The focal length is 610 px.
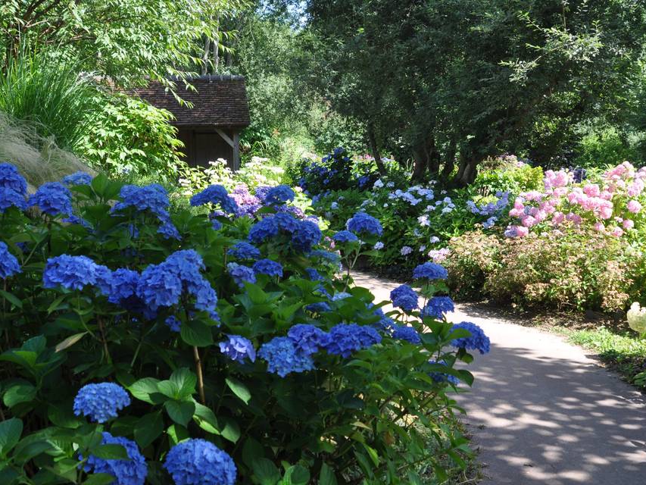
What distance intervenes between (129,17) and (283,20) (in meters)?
10.6

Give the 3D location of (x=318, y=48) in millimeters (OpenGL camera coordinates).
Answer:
(-105, 4483, -14126)

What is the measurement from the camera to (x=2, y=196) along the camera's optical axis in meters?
2.08

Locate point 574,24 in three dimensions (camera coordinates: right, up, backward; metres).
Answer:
(3.61, 3.13, -8.74)

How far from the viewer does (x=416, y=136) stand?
11045mm

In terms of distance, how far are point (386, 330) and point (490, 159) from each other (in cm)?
946

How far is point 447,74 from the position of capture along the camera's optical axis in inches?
395

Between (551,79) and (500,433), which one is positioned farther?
(551,79)

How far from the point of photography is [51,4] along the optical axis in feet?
26.0

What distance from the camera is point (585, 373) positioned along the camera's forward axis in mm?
4984

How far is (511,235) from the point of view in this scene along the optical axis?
24.5 ft

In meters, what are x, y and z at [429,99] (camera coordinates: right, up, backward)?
(1.79, 2.39, -10.21)

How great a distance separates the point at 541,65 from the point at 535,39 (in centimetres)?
56

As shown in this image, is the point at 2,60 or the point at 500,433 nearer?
the point at 500,433

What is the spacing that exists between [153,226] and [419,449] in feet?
4.22

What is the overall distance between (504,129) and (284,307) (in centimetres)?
852

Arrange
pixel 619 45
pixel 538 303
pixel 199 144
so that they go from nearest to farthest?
pixel 538 303 → pixel 619 45 → pixel 199 144

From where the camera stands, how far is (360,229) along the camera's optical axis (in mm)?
2776

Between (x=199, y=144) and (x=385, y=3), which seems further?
(x=199, y=144)

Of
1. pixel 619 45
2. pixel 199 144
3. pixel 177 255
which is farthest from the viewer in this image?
pixel 199 144

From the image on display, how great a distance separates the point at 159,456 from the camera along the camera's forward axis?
1755 mm

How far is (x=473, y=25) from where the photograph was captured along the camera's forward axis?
959 centimetres

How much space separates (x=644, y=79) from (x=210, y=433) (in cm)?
1476
